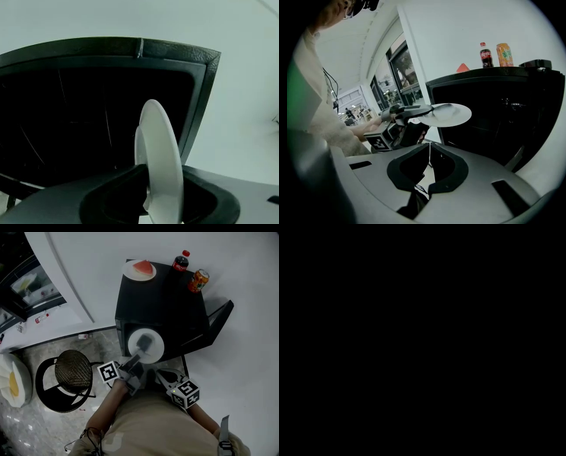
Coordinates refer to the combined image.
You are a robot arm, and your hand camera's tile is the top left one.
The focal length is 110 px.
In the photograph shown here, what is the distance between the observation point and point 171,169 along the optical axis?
0.278 ft

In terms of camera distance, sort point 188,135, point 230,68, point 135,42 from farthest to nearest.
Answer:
point 230,68, point 188,135, point 135,42

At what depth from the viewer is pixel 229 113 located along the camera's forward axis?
2.172 ft

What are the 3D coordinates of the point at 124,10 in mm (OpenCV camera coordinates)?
(-64, -343, 320)

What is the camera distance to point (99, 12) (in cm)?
31.8

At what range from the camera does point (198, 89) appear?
0.145 metres

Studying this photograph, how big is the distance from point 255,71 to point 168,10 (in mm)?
618

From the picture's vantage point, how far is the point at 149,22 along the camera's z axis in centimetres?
34.6

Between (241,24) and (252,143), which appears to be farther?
(252,143)

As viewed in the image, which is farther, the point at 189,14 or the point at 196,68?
the point at 189,14

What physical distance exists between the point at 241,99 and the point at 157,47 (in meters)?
0.808

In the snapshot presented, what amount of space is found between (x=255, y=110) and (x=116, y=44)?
1.110 metres

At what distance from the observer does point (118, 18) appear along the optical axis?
0.335 metres

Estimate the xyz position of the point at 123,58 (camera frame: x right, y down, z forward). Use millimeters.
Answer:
(-19, -60, 123)

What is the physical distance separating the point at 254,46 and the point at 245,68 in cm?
13.5

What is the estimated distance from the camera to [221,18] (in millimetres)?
304

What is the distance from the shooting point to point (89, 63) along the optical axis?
12.5cm

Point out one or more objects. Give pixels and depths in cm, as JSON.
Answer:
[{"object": "plate", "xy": [161, 176], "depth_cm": 9.5}]
